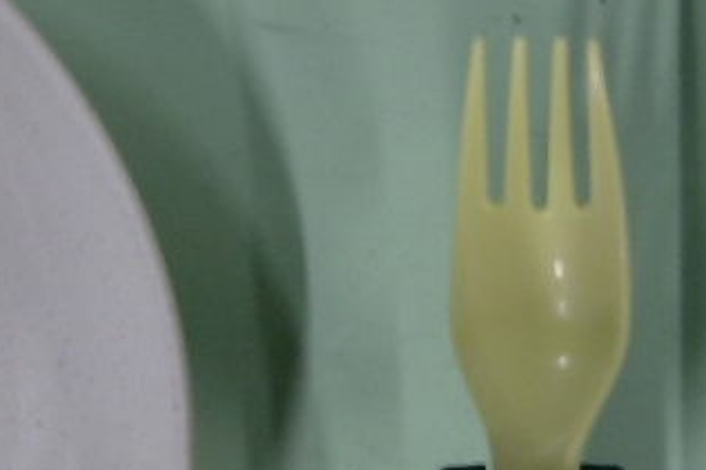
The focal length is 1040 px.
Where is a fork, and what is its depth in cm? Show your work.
Pixel: (542, 288)
Endpoints: (462, 366), (620, 366)
Size in pixels = 620 − 462 = 158 px
Actual size ≈ 2.3 cm
Distance = focal length × actual size / size in pixels = 1040 × 2.3 / 158 = 15.1 cm
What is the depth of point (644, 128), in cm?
17.8
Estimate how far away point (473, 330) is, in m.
0.15
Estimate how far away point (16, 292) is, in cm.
17.6
